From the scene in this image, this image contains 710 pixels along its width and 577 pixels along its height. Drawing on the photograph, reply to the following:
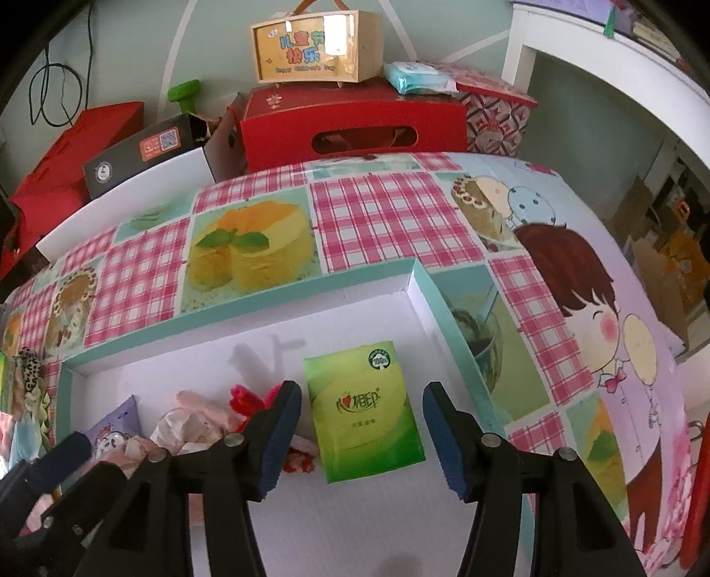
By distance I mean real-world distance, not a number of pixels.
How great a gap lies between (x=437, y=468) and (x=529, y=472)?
7.3 centimetres

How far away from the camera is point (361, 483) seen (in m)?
0.113

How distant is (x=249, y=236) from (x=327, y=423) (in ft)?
0.533

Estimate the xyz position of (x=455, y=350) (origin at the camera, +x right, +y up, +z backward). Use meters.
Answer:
(0.051, -0.031, -0.131)

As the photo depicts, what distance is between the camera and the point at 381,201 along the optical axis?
9.19 inches

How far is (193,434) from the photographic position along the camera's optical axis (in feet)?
0.349

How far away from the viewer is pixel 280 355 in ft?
0.507

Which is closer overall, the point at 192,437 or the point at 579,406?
the point at 192,437

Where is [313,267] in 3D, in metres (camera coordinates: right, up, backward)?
(-0.030, 0.015, -0.195)

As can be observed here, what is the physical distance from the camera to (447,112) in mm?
334

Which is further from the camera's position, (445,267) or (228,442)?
(445,267)

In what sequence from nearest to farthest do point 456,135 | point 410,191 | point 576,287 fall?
point 576,287 → point 410,191 → point 456,135

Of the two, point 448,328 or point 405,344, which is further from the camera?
point 405,344

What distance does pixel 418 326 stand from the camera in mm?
163

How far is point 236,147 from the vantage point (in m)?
0.387

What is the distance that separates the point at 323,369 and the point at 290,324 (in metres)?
0.050

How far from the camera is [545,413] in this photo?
0.128m

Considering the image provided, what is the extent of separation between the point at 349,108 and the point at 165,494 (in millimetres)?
401

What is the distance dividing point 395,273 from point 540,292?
123mm

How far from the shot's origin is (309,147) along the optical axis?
33.0 centimetres

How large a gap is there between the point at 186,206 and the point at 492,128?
516 millimetres

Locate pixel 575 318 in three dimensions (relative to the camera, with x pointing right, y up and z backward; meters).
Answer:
(0.174, -0.019, -0.165)

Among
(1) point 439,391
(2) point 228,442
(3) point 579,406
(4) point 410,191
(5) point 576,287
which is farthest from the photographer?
(4) point 410,191
